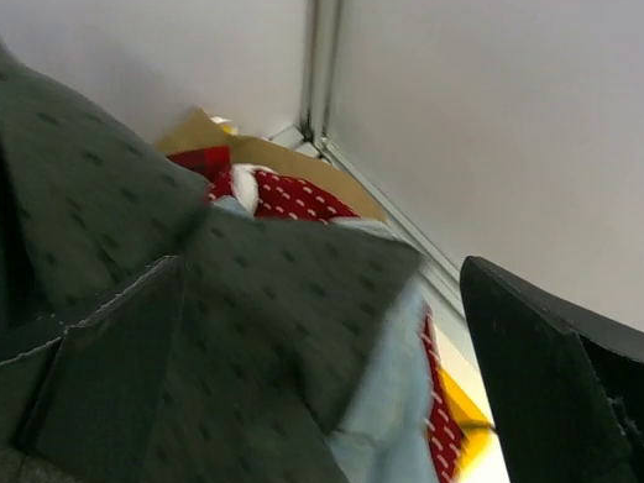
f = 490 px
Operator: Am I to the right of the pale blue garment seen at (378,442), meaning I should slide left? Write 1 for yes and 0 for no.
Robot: 0
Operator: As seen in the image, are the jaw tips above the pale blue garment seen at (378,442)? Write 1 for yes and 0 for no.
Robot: 1
